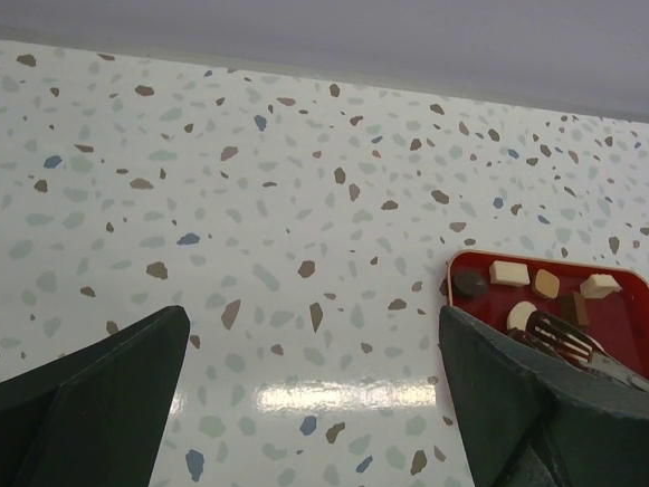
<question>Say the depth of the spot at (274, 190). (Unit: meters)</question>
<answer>0.435 m</answer>
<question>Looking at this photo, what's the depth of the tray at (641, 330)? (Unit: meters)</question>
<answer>0.448 m</answer>
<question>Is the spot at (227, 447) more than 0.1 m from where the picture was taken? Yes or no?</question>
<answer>yes</answer>
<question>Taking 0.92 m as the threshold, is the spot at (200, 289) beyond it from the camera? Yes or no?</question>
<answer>no</answer>
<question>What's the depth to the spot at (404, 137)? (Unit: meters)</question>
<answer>0.498 m</answer>
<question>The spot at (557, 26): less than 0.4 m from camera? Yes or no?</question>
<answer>no</answer>
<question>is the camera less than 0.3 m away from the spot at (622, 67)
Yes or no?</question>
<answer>no</answer>
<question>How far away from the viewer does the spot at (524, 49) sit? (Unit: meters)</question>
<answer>0.537 m</answer>
